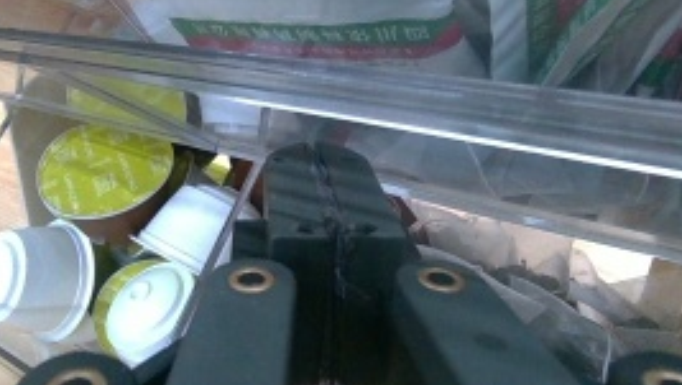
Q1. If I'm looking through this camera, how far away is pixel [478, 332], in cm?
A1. Pixel [478, 332] sits about 6.4 centimeters away.

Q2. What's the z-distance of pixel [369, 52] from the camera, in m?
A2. 0.084 meters, roughly.

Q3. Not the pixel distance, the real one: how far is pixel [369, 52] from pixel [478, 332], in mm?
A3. roughly 43 millimeters

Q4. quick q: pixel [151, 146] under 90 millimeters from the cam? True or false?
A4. false

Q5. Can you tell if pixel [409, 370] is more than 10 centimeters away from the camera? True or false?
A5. false

